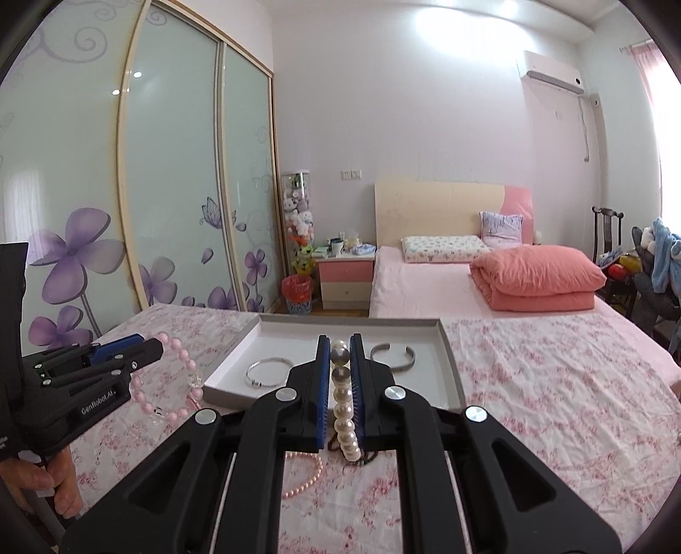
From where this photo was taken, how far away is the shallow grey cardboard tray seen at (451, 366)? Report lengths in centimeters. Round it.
31

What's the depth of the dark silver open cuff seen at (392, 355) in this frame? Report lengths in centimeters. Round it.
38

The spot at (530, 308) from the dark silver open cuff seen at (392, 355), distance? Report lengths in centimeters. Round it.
102

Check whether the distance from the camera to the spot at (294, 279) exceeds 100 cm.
yes

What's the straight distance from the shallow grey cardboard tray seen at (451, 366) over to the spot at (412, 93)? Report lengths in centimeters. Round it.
237

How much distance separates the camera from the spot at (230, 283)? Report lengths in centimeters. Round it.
165

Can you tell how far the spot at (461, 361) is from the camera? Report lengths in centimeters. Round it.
35

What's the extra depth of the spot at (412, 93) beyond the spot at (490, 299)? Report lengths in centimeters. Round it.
72

